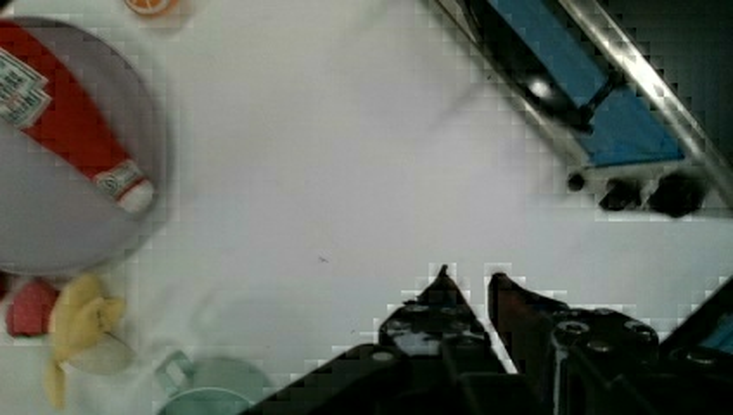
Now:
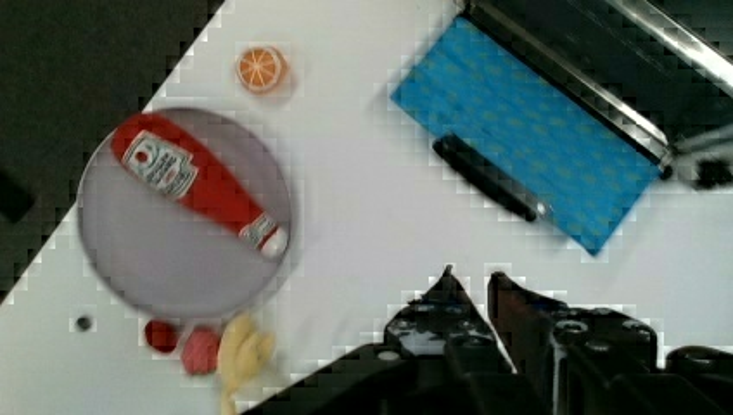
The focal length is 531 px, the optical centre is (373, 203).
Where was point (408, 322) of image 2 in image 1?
on the gripper
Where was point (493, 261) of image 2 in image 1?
hidden
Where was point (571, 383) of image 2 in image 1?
on the gripper
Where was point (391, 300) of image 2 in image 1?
hidden
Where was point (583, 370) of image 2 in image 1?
on the gripper
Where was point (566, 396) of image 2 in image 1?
on the gripper
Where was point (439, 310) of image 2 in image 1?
on the gripper
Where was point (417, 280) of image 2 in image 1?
hidden
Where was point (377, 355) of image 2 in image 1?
on the gripper
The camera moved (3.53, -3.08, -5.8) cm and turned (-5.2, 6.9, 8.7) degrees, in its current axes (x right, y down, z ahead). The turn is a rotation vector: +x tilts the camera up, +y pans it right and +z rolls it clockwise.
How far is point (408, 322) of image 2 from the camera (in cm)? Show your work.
In image 1: it moves with the camera, so can't triangulate
Estimated depth ≈ 12.6 cm
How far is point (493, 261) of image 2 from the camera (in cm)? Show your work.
In image 1: hidden, so can't triangulate
Estimated depth ≈ 59.5 cm
